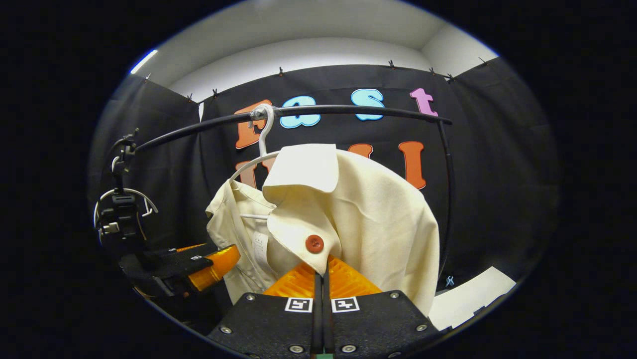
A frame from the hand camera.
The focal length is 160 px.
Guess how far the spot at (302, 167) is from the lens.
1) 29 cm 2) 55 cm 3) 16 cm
3) 16 cm
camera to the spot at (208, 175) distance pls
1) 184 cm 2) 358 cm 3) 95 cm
3) 95 cm
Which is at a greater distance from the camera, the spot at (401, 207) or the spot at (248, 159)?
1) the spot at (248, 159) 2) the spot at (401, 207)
1) the spot at (248, 159)
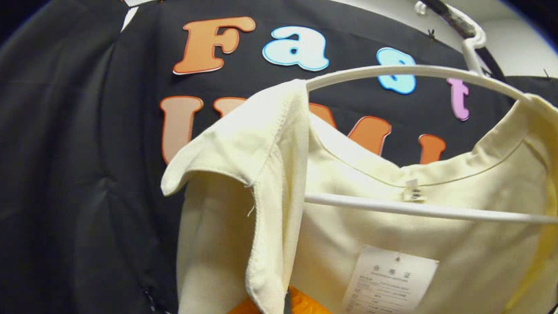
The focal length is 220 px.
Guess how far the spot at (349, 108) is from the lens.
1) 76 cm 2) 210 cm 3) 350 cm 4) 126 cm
1) 76 cm
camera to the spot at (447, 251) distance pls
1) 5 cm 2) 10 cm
2) 10 cm
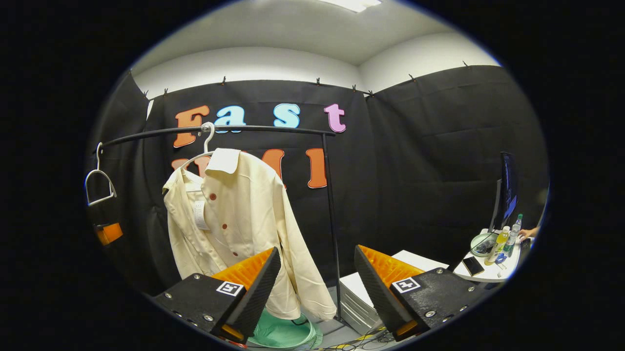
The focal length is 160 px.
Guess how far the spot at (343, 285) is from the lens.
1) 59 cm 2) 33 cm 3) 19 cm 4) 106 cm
1) 59 cm
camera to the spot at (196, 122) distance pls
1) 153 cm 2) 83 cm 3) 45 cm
2) 83 cm
